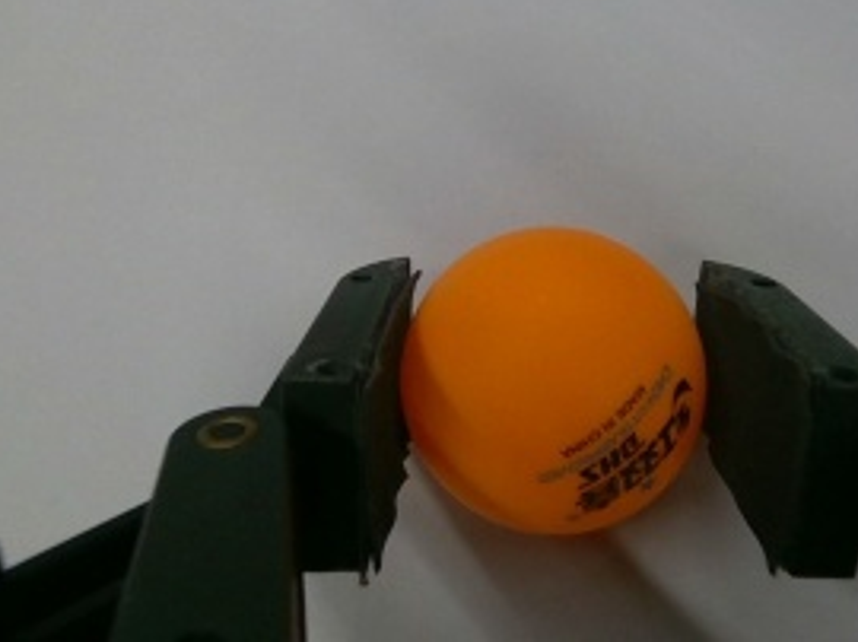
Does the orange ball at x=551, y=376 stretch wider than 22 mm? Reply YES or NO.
YES
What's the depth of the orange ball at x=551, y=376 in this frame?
About 0.073 m.
